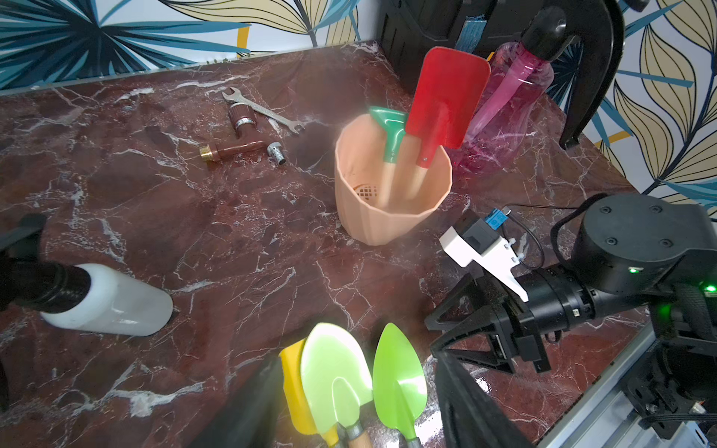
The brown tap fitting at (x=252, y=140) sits thirty-seven centimetres from the gripper's fingertips.
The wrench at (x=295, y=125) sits forty-one centimetres from the gripper's fingertips.
